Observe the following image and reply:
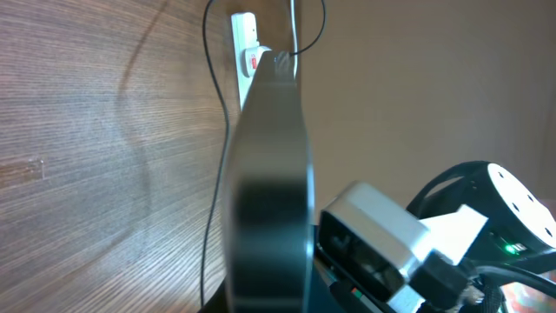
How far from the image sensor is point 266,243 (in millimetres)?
50

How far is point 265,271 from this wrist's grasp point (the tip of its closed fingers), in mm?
46

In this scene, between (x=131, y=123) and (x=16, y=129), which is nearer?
(x=16, y=129)

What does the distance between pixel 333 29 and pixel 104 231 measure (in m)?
0.74

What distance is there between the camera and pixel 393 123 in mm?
791

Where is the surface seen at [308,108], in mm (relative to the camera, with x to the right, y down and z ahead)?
(92, -151, 869)

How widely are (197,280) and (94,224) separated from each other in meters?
0.21

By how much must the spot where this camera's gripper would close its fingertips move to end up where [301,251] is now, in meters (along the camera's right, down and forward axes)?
(0.005, -0.017, -0.045)

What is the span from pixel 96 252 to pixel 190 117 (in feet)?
0.64

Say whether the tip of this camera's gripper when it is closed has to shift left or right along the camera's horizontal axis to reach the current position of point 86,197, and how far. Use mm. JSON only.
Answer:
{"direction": "left", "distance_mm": 175}

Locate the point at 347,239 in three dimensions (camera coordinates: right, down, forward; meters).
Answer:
(0.029, 0.035, 0.121)

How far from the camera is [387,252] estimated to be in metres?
0.11

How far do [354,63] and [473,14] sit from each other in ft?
0.96

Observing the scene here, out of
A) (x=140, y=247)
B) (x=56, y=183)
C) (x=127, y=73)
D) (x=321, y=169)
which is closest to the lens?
(x=56, y=183)

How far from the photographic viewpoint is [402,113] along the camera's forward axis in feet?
2.55

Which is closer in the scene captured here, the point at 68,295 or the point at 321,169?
the point at 68,295

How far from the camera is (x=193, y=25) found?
38.0cm

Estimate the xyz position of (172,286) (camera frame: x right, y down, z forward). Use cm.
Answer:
(-14.2, 17.2, 37.4)

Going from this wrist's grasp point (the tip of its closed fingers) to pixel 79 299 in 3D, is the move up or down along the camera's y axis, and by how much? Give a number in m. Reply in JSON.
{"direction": "down", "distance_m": 0.096}

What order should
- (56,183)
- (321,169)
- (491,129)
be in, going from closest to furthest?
1. (56,183)
2. (491,129)
3. (321,169)

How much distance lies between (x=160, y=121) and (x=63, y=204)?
0.443 ft

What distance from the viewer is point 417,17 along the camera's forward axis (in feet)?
2.33

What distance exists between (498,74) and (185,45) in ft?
2.41

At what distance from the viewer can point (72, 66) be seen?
0.24m

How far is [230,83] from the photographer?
1.584ft

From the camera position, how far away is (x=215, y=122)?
1.458 ft

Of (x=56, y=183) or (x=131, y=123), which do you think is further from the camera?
(x=131, y=123)
